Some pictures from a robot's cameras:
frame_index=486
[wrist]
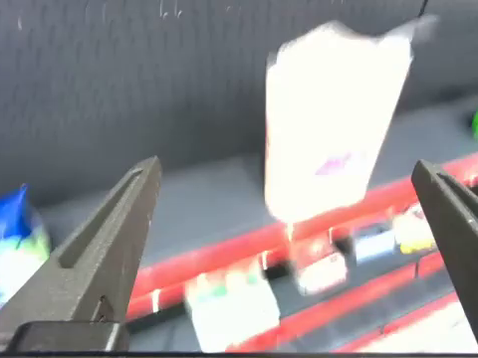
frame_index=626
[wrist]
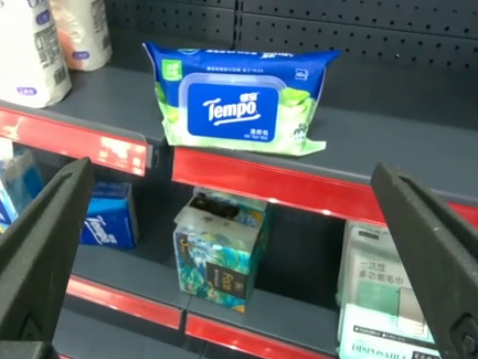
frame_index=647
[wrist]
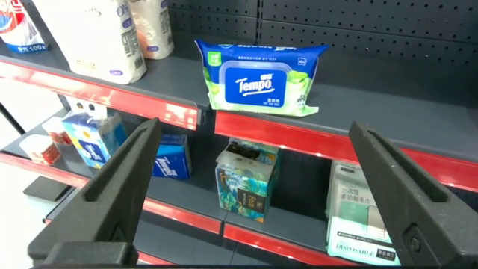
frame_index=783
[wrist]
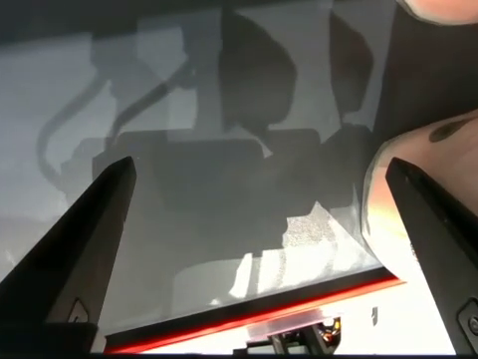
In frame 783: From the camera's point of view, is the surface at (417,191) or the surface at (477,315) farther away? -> surface at (417,191)
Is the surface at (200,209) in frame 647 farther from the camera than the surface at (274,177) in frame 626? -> Yes
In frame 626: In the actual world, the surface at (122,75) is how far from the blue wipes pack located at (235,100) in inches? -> 9.1
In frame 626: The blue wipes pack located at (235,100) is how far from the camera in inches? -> 15.0
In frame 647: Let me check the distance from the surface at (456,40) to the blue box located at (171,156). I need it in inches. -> 28.3
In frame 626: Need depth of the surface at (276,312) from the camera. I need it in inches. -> 27.2
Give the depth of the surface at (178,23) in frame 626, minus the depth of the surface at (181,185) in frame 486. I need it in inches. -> 5.7
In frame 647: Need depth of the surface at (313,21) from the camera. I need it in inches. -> 22.0
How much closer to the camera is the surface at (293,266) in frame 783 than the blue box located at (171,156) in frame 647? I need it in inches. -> 21.8
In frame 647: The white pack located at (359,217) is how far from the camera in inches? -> 24.6
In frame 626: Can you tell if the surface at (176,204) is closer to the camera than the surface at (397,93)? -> No
